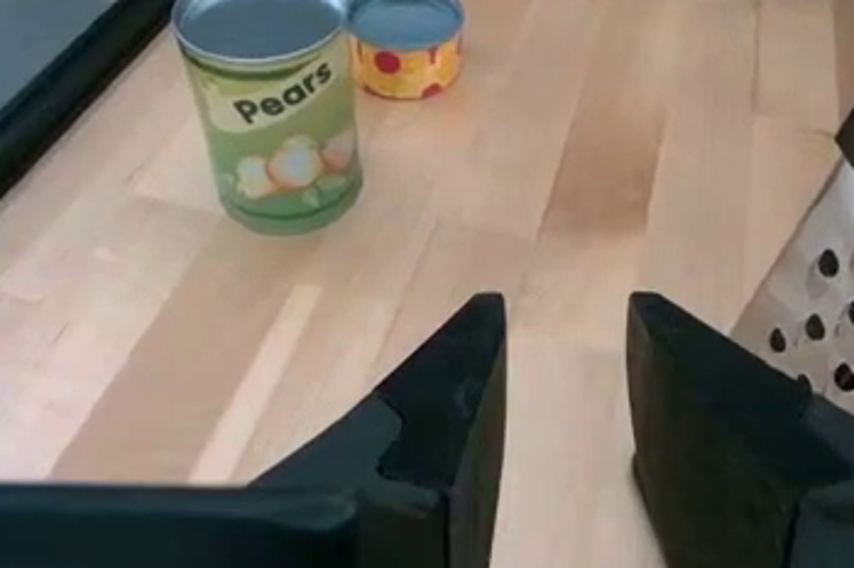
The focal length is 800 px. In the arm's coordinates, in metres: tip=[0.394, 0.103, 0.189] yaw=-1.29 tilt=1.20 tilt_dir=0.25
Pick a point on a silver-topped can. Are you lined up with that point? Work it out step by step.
Silver-topped can: at (263, 13)
Going straight down, the gripper lands: below the picture
Gap right in the picture ≈ -0.093 m
Gap up in the picture ≈ 0.207 m
Picture right, in the arm's axes = (cos(yaw), sin(yaw)) = (cos(-1.29), sin(-1.29)) = (0.277, -0.961)
Picture up, in the arm's axes = (-sin(yaw), cos(yaw)) = (0.961, 0.277)
Move = gap right × picture right + gap up × picture up = -0.093 × (0.277, -0.961) + 0.207 × (0.961, 0.277) = (0.173, 0.147) m
New position = tip + move = (0.394, 0.103) + (0.173, 0.147) = (0.567, 0.250) m
Distance to move = √(0.173² + 0.147²) = 0.227 m
Lined up (within 0.02 m)? 0.227 ≥ 0.02, so no
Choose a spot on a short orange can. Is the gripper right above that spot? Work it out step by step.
Short orange can: at (402, 15)
Going straight down, the gripper lands: below the picture
Gap right in the picture ≈ -0.047 m
Gap up in the picture ≈ 0.305 m
Picture right, in the arm's axes = (cos(yaw), sin(yaw)) = (cos(-1.29), sin(-1.29)) = (0.277, -0.961)
Picture up, in the arm's axes = (-sin(yaw), cos(yaw)) = (0.961, 0.277)
Move = gap right × picture right + gap up × picture up = -0.047 × (0.277, -0.961) + 0.305 × (0.961, 0.277) = (0.280, 0.130) m
New position = tip + move = (0.394, 0.103) + (0.280, 0.130) = (0.674, 0.233) m
Distance to move = √(0.280² + 0.130²) = 0.309 m
Lined up (within 0.02 m)? 0.309 ≥ 0.02, so no
